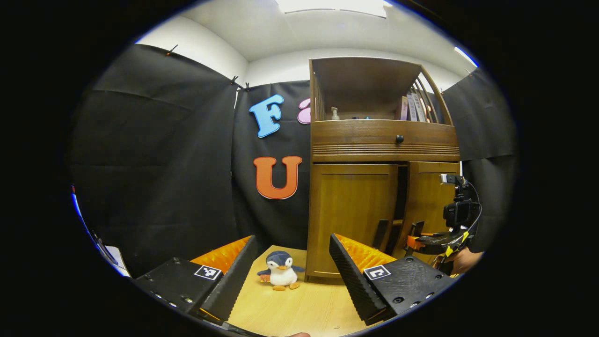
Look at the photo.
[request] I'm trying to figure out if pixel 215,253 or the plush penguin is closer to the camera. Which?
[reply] pixel 215,253
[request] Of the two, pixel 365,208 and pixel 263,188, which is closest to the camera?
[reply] pixel 365,208
